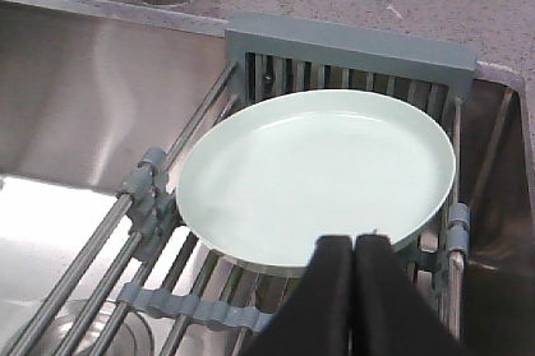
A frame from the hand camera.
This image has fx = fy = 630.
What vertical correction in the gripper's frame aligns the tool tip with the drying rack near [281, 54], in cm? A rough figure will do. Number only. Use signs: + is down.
6
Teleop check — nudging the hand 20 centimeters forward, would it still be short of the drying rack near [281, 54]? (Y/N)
Y
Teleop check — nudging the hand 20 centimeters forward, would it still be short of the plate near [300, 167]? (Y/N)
Y
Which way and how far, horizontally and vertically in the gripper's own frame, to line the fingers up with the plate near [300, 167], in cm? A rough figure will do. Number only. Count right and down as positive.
[-4, 12]
